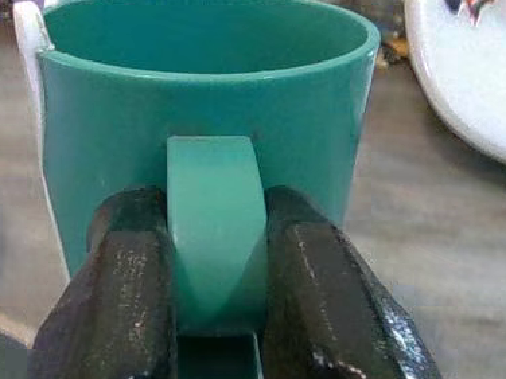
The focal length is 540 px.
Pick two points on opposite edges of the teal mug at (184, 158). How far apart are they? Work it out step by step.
Real span ≈ 7.3 cm
Edge pixels: (40, 130), (347, 191)
Apparent span = √((347 − 40)² + (191 − 130)²) = 313 px
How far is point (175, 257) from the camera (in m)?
0.075
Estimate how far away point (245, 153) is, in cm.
9.1
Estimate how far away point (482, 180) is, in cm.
29.3
